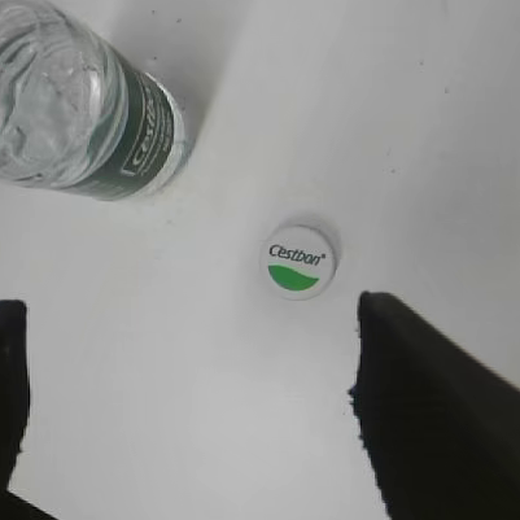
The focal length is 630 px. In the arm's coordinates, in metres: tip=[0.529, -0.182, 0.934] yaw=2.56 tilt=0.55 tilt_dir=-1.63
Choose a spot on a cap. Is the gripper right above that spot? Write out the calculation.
Cap: pixel (300, 263)
Going straight down, the gripper lands at: (291, 289)
Offset right in the image ≈ 0.004 m
Offset up in the image ≈ 0.011 m
Image right, in the arm's axes = (cos(yaw), sin(yaw)) = (cos(2.56), sin(2.56)) = (-0.836, 0.549)
Image up, in the arm's axes = (-sin(yaw), cos(yaw)) = (-0.549, -0.836)
Move = offset right · image right + offset up · image up = 0.004 · (-0.836, 0.549) + 0.011 · (-0.549, -0.836) = (-0.009, -0.007) m
Goal = tip + move = (0.529, -0.182) + (-0.009, -0.007) = (0.520, -0.189) m
Length of the move = √((-0.009)² + (-0.007)²) = 0.011 m
Lined up (within 0.02 m)? 0.011 < 0.02, so yes
